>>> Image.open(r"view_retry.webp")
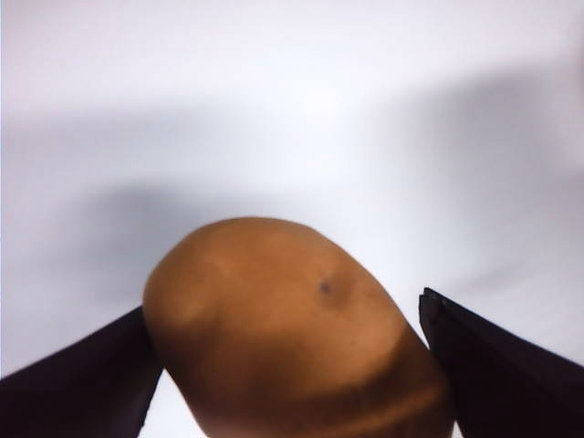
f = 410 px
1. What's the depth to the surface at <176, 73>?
Approximately 279 mm
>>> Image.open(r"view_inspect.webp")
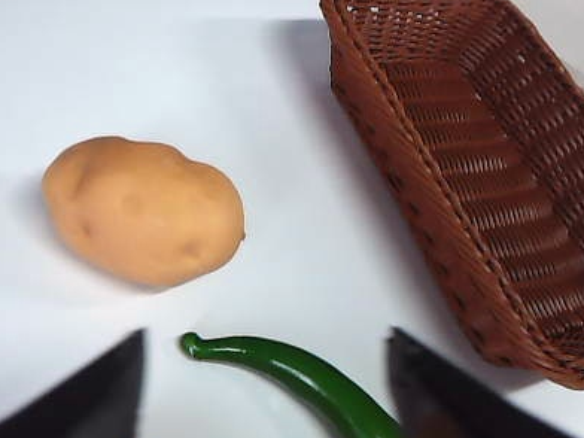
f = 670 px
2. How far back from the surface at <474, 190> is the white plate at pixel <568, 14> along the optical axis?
Approximately 258 mm
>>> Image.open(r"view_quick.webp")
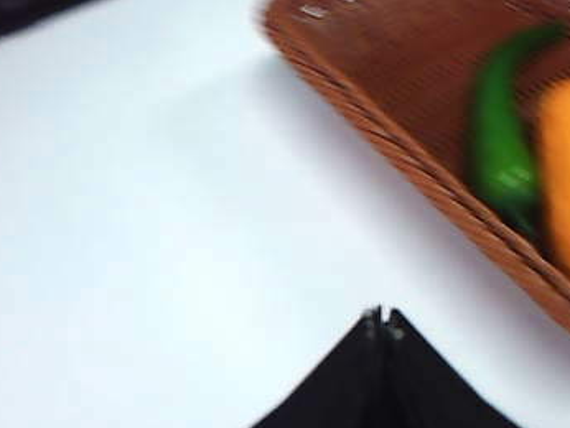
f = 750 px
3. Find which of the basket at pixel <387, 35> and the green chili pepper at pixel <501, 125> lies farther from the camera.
The basket
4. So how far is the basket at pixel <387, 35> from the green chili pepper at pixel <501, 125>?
Approximately 123 mm
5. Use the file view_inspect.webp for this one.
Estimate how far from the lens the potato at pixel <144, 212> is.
Approximately 283 mm
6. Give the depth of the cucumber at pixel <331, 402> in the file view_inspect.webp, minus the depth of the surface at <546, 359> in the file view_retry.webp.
229 mm
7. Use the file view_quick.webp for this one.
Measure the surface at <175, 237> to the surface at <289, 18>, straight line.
Approximately 132 mm
